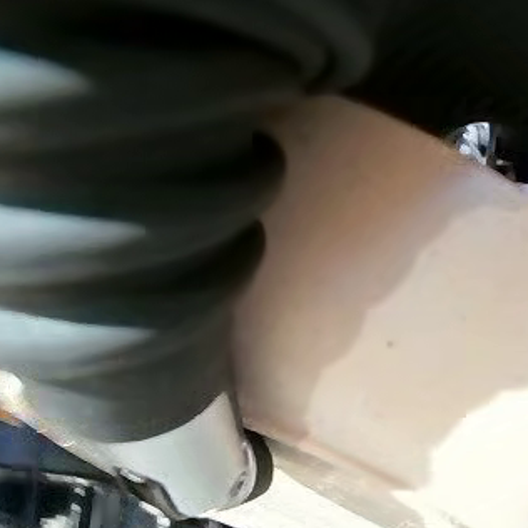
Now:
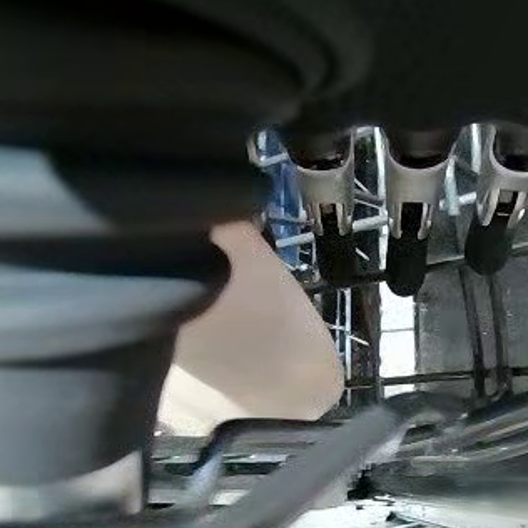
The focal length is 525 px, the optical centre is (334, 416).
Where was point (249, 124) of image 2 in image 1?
on the gripper
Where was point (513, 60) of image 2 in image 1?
on the gripper
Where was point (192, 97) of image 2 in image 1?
on the gripper
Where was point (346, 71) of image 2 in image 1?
on the gripper
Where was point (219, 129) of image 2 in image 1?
on the gripper
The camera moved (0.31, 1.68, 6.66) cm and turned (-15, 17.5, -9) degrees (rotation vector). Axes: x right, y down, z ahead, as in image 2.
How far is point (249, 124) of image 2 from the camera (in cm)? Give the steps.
In image 1: it moves with the camera, so can't triangulate
Depth ≈ 5.7 cm
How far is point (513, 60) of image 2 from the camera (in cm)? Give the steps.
In image 1: it moves with the camera, so can't triangulate
Depth ≈ 6.6 cm
